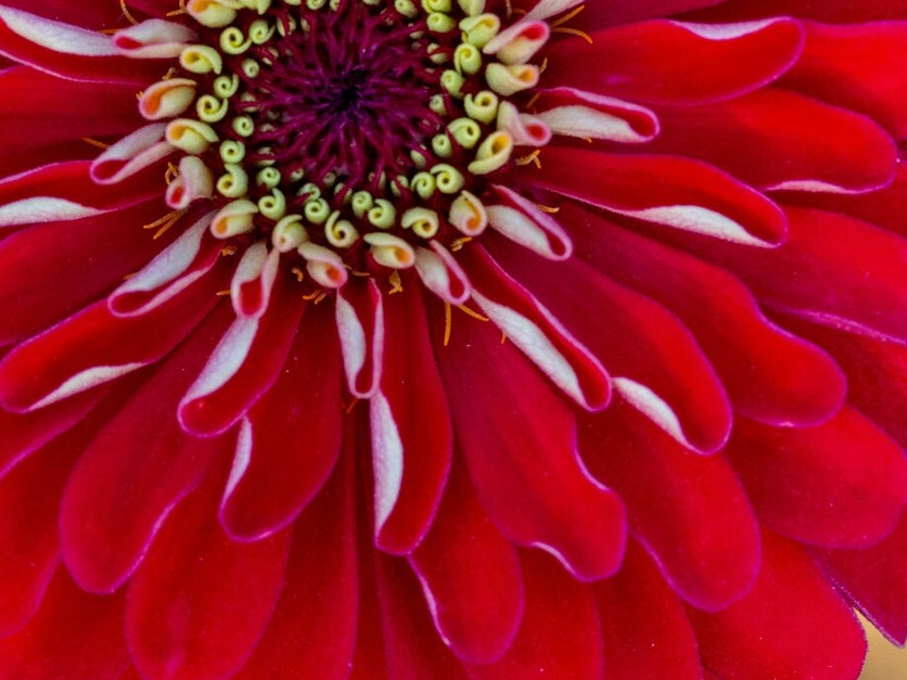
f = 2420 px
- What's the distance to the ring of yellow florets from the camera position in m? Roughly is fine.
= 0.16
